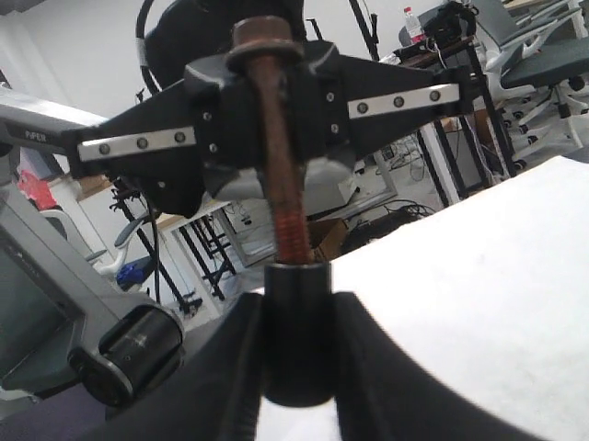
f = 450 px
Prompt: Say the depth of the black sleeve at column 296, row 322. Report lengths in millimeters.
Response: It's 105 mm away.

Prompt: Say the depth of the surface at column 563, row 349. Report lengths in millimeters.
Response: It's 406 mm away.

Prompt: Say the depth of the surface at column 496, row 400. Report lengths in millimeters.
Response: It's 390 mm away.

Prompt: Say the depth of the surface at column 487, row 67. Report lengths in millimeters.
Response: It's 2307 mm away.

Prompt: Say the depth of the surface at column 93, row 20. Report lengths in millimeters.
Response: It's 3980 mm away.

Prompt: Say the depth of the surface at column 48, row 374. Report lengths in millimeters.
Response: It's 1759 mm away.

